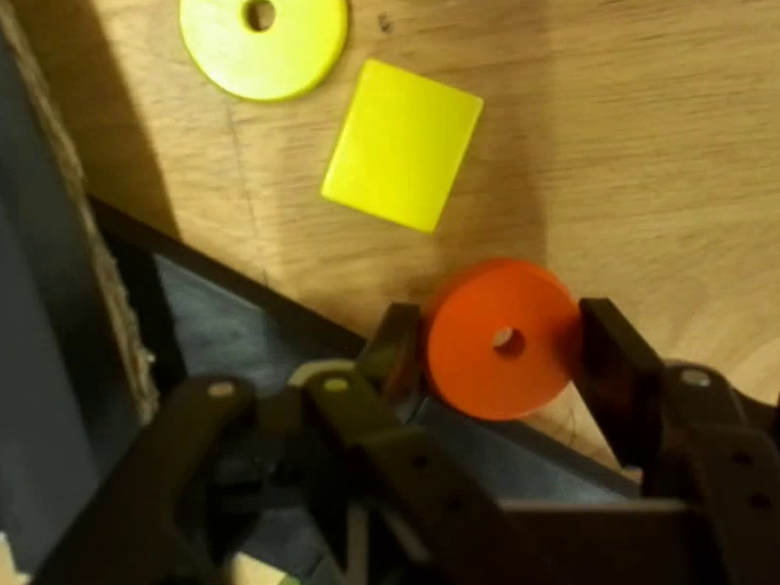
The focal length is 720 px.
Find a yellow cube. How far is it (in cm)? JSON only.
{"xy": [402, 146], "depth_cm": 15.6}
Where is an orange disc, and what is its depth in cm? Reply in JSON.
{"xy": [465, 353], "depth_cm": 15.6}
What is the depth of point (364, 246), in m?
0.18
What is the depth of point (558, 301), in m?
0.16
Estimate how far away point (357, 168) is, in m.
0.16
